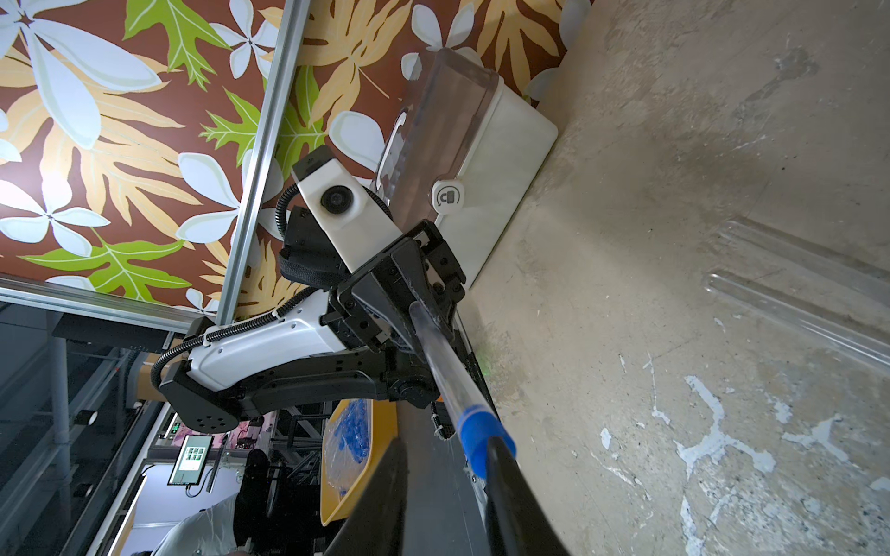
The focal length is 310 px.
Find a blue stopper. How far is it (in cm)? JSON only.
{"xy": [480, 427], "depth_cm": 10.4}
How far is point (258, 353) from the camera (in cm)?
36.7
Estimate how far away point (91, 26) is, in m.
0.42
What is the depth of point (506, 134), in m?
0.46
